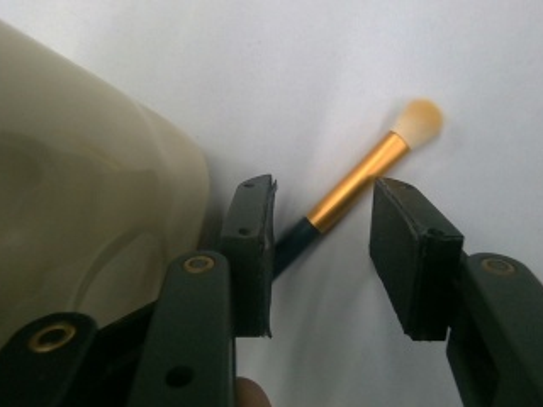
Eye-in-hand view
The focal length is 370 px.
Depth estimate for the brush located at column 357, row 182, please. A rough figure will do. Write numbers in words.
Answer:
eleven centimetres
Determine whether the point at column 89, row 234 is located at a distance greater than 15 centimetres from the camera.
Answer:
no
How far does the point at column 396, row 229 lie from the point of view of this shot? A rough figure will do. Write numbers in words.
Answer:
eight centimetres
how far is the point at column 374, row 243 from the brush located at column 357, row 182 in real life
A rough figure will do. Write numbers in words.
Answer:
two centimetres
